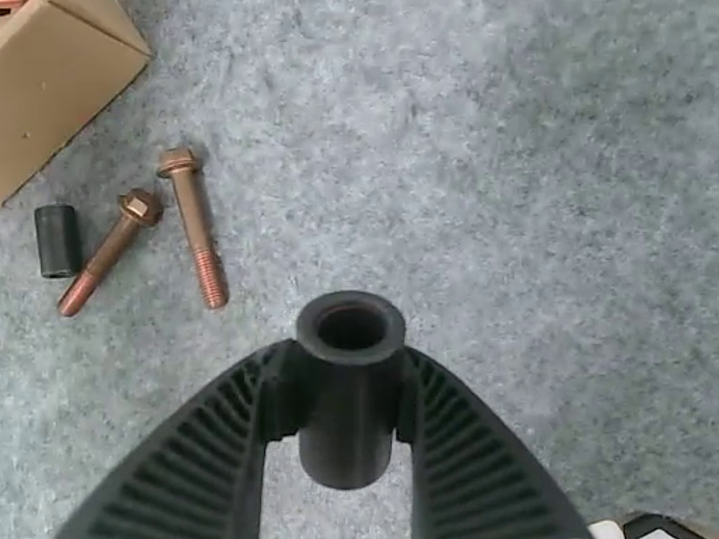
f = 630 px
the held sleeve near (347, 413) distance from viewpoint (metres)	0.117
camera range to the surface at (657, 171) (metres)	0.236
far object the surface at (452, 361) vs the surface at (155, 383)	surface at (155, 383)
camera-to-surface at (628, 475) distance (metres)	0.234
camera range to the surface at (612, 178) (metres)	0.241
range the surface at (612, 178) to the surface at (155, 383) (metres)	0.222
